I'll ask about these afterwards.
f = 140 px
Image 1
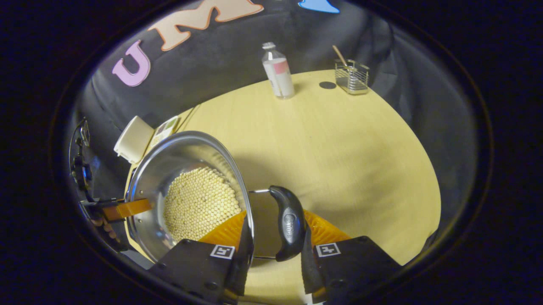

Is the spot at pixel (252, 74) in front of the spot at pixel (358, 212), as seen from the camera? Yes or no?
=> No.
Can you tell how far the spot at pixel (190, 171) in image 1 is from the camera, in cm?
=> 22.9 cm.
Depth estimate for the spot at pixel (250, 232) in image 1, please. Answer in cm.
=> 9.6 cm.
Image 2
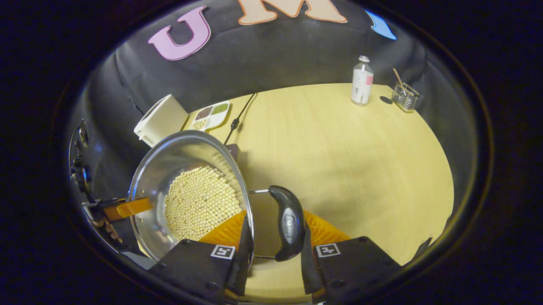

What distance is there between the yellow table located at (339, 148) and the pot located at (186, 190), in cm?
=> 32.7 cm.
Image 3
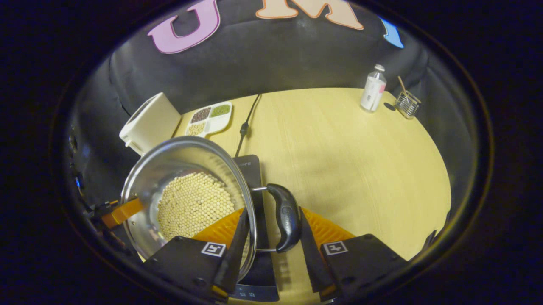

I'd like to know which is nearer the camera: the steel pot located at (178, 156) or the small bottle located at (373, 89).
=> The steel pot.
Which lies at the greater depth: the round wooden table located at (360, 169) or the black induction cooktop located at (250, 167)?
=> The round wooden table.
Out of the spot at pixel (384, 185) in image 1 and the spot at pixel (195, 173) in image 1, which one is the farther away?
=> The spot at pixel (195, 173) in image 1.
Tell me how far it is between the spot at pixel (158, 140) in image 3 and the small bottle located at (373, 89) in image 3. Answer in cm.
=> 64.2 cm.
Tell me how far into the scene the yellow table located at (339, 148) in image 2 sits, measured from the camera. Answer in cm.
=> 27.8 cm.
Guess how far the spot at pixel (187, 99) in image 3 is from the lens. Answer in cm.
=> 41.0 cm.
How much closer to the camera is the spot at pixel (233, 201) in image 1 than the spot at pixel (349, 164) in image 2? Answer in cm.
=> 6.5 cm.
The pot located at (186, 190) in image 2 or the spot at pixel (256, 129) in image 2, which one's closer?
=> The pot located at (186, 190) in image 2.
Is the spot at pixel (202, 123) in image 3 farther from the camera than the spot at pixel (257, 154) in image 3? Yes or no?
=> Yes.
